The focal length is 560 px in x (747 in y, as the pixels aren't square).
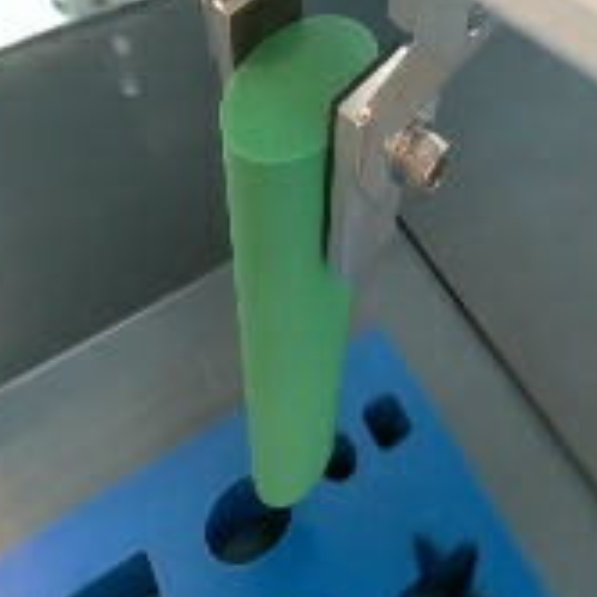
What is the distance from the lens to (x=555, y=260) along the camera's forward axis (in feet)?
1.210

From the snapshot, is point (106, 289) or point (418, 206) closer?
point (106, 289)

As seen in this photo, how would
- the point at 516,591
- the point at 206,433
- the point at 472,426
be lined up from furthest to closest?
the point at 472,426 → the point at 206,433 → the point at 516,591

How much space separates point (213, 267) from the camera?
413 mm

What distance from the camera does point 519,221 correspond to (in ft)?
1.266

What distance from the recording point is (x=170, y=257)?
390 millimetres

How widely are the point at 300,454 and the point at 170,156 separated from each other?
203 mm

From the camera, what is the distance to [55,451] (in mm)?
339

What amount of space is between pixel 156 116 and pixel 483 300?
0.239 m

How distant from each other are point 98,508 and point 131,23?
0.200 meters

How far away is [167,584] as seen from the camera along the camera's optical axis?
258 mm

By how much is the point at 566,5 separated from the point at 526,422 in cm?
33.4

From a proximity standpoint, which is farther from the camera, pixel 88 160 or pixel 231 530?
pixel 88 160

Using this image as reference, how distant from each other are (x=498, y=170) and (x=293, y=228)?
30.6 cm

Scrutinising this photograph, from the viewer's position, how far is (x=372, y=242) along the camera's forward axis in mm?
135

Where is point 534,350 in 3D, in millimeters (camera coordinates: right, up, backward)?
(155, -26, -373)

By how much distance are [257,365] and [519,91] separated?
11.69 inches

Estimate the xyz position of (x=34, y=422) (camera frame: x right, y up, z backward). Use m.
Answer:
(-0.167, -0.059, -0.348)

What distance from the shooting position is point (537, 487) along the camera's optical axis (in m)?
0.347

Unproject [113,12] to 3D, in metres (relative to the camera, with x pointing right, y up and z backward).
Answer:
(-0.104, 0.120, -0.311)

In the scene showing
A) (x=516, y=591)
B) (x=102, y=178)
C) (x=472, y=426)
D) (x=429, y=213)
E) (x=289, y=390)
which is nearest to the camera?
(x=289, y=390)

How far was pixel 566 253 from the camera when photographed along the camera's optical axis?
1.198 feet

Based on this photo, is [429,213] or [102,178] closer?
[102,178]
